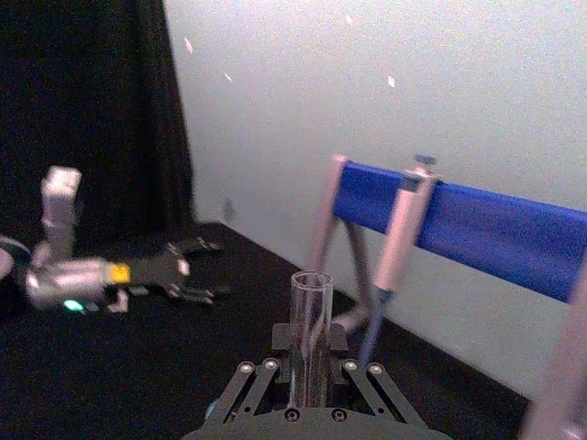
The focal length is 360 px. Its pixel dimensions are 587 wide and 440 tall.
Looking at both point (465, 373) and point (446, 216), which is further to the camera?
point (465, 373)

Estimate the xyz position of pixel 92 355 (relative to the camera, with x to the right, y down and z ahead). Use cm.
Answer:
(-28.6, 19.4, 51.3)

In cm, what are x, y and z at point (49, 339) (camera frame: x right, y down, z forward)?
(-36.9, 18.2, 54.6)

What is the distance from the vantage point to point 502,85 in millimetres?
381

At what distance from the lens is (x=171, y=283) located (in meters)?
0.450

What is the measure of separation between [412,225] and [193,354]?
358mm

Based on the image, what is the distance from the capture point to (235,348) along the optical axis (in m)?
0.523

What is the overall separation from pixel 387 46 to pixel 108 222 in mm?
854

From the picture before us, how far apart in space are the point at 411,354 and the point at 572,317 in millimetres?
278

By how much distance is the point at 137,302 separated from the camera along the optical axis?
2.091 ft

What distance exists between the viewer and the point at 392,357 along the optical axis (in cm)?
50.2

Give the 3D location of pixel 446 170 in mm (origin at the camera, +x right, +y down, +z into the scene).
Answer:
(195, -62, 455)

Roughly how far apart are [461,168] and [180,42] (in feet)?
2.599

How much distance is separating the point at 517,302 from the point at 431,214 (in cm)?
18.2

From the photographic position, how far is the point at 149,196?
1.054 meters

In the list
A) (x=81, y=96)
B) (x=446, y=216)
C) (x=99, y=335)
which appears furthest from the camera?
(x=81, y=96)

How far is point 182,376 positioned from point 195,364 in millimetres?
25

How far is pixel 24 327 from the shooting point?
0.571 m

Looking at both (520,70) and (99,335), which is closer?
(520,70)

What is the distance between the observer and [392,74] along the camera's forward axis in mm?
480

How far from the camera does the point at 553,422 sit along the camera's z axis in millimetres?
271

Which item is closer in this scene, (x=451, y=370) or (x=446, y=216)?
(x=446, y=216)

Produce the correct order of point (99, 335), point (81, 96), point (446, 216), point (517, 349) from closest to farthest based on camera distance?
point (446, 216), point (517, 349), point (99, 335), point (81, 96)
